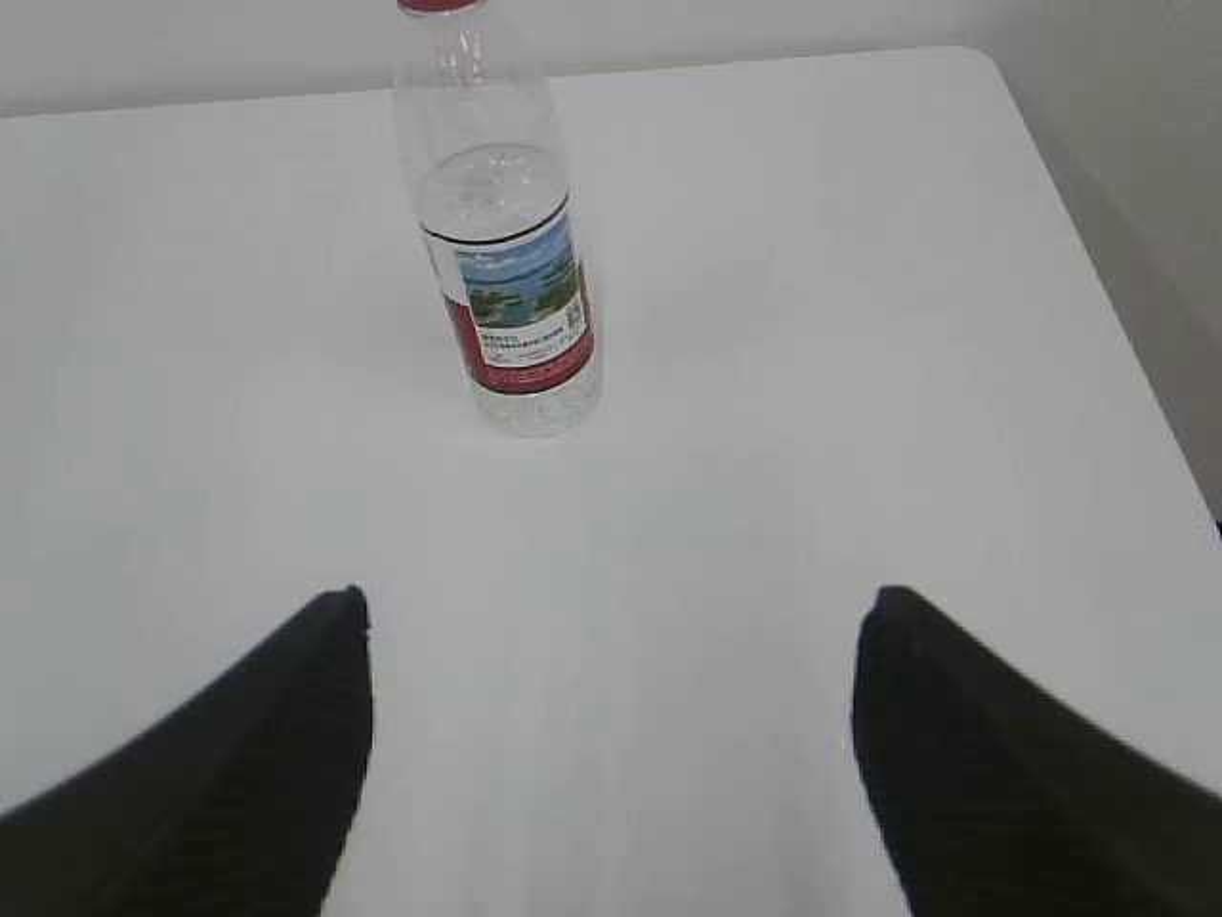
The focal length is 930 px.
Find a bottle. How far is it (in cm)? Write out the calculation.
Position in the image: (482, 153)
Edges: (423, 228), (570, 195)
Size in the image = sqrt((570 - 423)^2 + (228 - 195)^2) = 151 px
Physical size ≈ 5.9 cm
Depth = focal length * physical size / size in the image = 930 * 5.9 / 151 = 36.3 cm
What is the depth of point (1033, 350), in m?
0.468
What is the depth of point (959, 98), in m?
0.604
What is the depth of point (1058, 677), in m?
0.363
